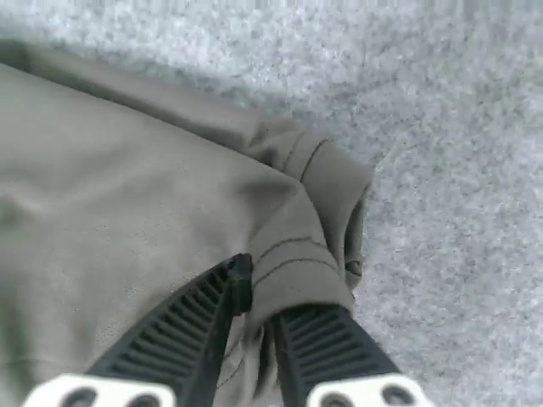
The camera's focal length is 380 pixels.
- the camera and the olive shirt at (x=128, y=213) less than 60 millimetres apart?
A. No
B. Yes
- A
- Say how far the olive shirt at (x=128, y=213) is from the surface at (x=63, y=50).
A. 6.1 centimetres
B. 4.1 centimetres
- A
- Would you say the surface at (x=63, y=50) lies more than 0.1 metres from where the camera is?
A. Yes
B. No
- A
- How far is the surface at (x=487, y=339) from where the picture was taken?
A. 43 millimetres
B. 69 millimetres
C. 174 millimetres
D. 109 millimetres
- C
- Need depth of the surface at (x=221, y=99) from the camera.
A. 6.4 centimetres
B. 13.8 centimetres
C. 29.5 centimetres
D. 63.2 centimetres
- B
